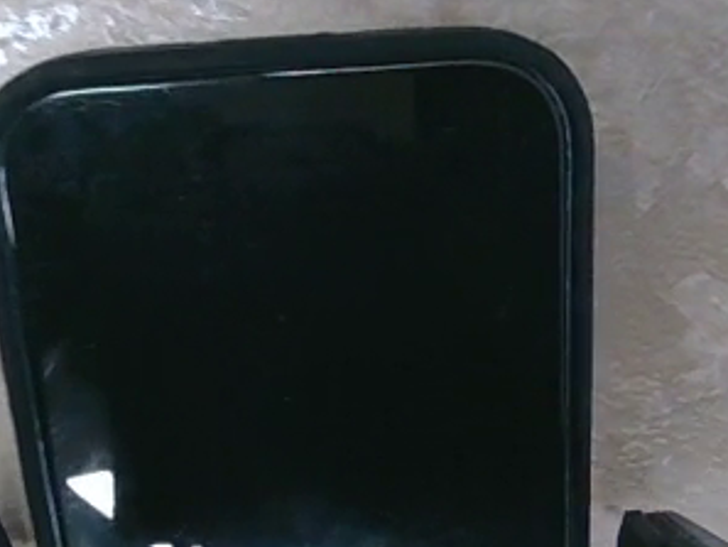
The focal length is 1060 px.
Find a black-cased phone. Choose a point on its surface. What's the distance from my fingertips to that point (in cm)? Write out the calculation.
Where the fingertips would meet: pixel (315, 537), depth ≈ 14.8 cm
Black-cased phone: pixel (297, 374), depth ≈ 13.9 cm
Ahead = object depth - fingertip depth = 13.9 - 14.8 = -0.9 cm
Right of the fingertips ≈ -0.2 cm
Down from the fingertips ≈ -2.3 cm
Straight-line distance = √(ahead² + right² + down²) = √((-0.9)² + (-0.2)² + (-2.3)²) = 2.5 cm
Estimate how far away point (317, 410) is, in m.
0.14
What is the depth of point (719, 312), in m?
0.15
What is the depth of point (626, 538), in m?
0.15
